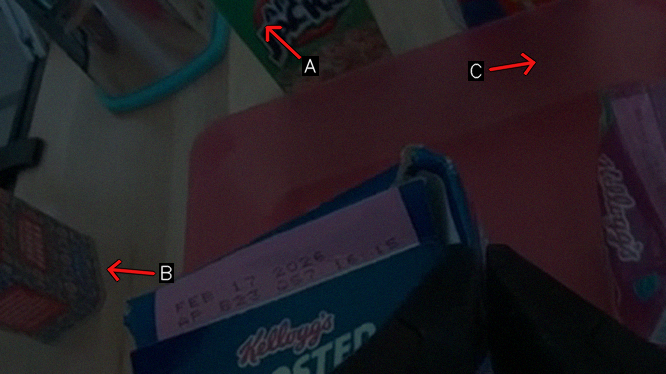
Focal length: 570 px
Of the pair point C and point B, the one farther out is point B.
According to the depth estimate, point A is 32.4 cm from the camera.
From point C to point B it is 28.9 cm.
